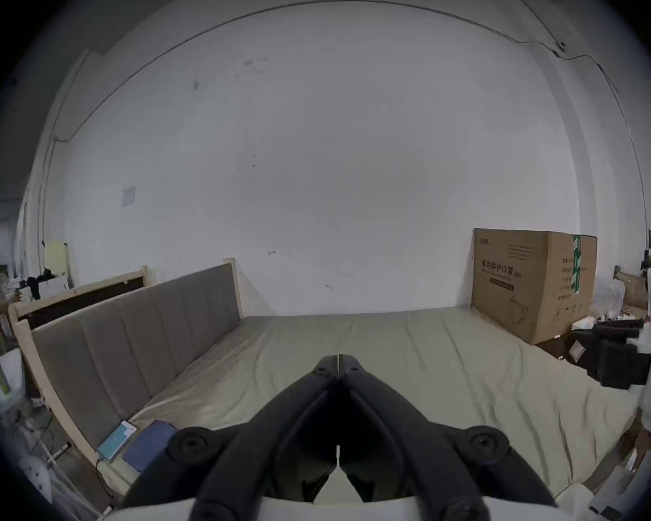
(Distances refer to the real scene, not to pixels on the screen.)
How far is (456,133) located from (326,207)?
976 millimetres

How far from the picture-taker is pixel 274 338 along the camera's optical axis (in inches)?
37.81

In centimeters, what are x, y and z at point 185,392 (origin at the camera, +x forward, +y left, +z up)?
(53.0, 48.7, -44.0)

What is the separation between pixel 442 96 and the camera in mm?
992

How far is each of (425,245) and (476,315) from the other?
0.510 meters

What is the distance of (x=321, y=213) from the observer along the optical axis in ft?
3.860

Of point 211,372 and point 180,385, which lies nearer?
point 180,385

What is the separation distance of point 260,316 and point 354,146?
1.169 meters

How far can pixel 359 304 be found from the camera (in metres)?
1.221

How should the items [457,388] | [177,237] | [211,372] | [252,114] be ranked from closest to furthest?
[457,388] → [211,372] → [252,114] → [177,237]

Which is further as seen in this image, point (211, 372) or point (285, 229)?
point (285, 229)

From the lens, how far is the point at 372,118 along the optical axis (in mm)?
1072

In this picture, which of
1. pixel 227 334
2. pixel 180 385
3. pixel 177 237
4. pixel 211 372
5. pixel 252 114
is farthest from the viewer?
pixel 177 237

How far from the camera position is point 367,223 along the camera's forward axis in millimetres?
1160

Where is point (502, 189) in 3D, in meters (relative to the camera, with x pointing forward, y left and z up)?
(1.027, -1.156, 0.488)

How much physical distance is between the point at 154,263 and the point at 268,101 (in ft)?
4.729

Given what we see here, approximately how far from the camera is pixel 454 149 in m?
1.044

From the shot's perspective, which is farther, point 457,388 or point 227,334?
point 227,334

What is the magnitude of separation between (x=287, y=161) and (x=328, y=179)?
0.270 metres

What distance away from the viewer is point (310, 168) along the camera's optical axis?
3.767 ft

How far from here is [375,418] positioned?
0.191 ft

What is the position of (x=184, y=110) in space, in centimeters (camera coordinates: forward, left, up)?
(115.1, 110.6, 117.5)

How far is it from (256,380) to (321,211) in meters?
0.901
